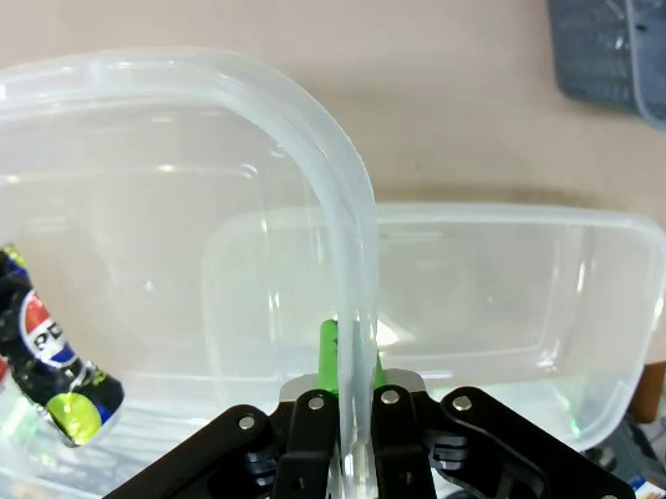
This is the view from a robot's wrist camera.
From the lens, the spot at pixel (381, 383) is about 11.7 cm away.
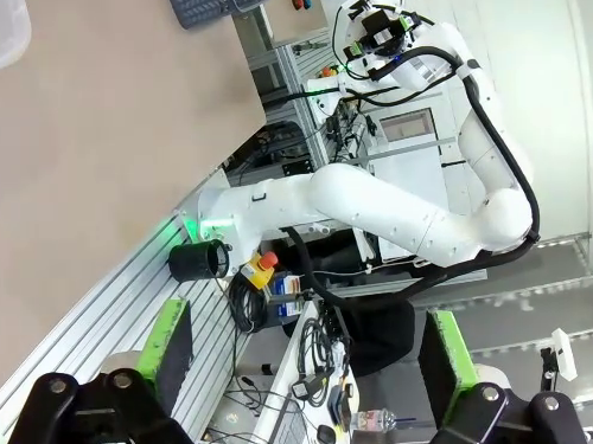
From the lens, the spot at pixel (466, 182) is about 356.1 cm away.
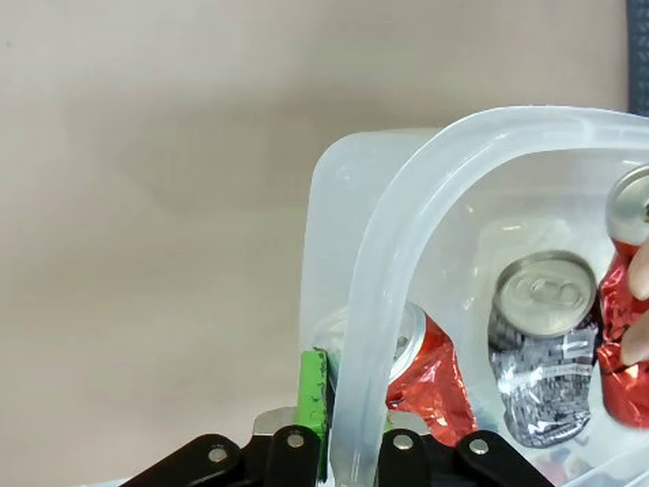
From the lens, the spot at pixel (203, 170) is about 32.1 cm away.
